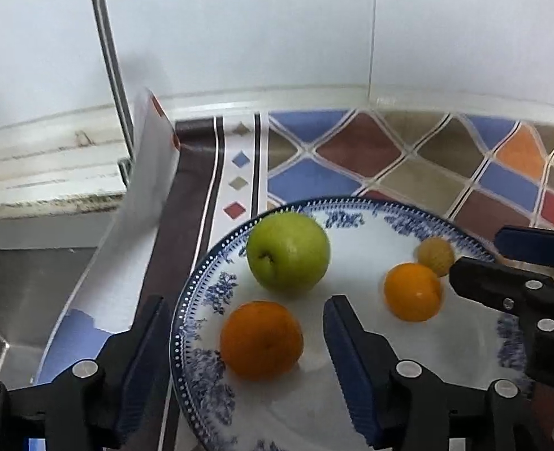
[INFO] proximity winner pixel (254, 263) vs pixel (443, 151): pixel (254, 263)
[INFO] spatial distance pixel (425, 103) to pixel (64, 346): 39.6 cm
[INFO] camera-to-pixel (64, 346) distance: 17.3 cm
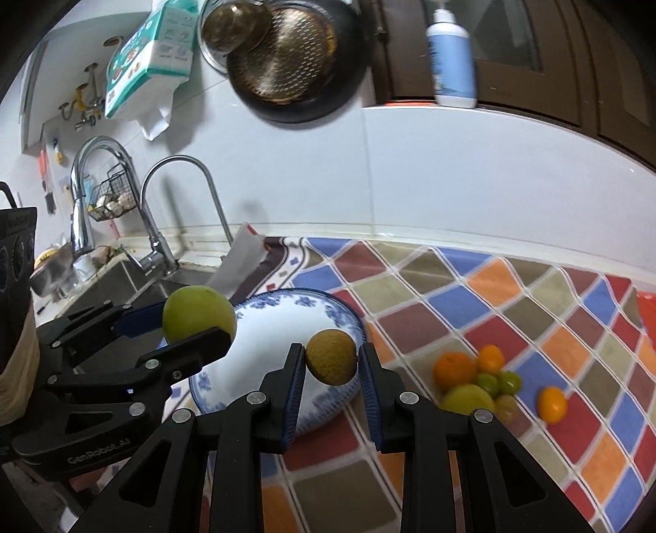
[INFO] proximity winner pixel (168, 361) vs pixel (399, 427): pixel (399, 427)
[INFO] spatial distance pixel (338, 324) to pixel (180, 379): 21.9 cm
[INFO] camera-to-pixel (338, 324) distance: 30.5 cm
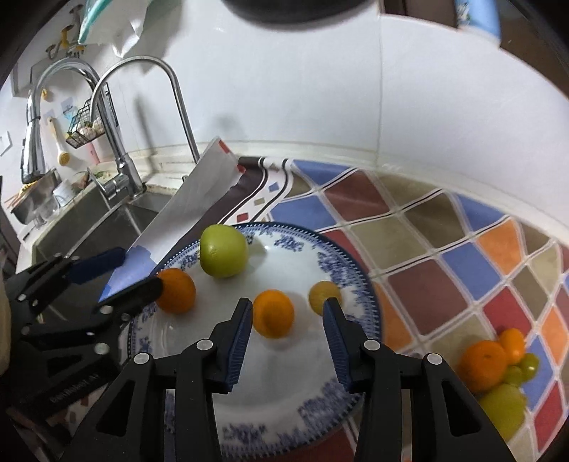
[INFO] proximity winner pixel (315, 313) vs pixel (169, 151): pixel (315, 313)
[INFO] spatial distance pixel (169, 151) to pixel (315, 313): 46.3 cm
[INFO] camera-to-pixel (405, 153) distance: 23.0 cm
